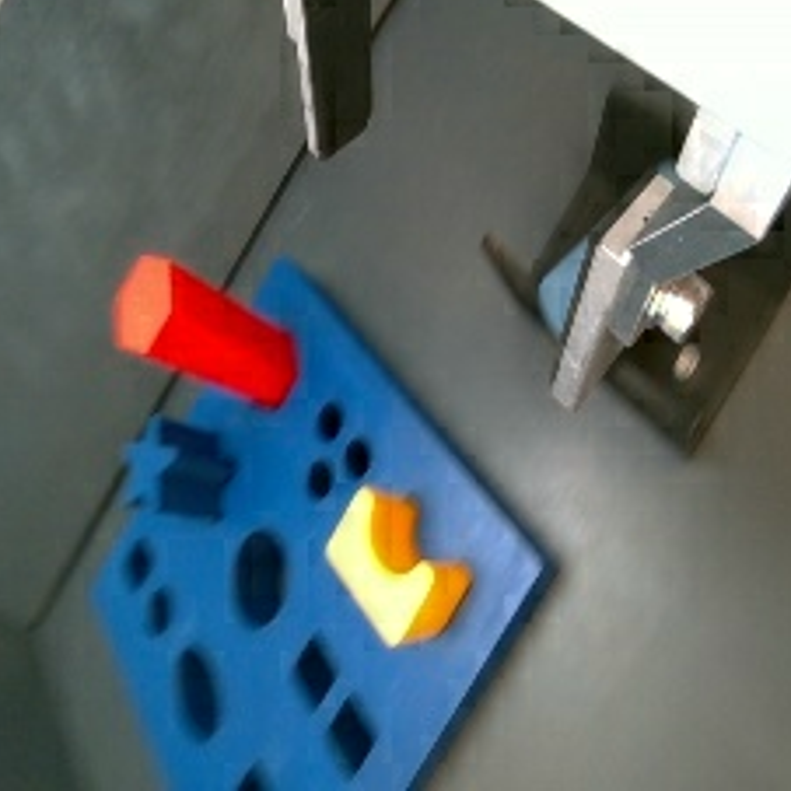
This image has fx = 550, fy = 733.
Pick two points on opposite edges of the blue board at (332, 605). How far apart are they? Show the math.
Real span ~ 21.5 cm
Edge pixels: (135, 448), (463, 710)
Span in the image = sqrt((463 - 135)**2 + (710 - 448)**2) = 420 px
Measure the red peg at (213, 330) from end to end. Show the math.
Real span ~ 10.5 cm
Edge pixels: (121, 294), (296, 364)
Span in the image = sqrt((296 - 121)**2 + (364 - 294)**2) = 188 px
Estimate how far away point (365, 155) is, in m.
0.424
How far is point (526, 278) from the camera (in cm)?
28.3
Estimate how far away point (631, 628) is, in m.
0.285
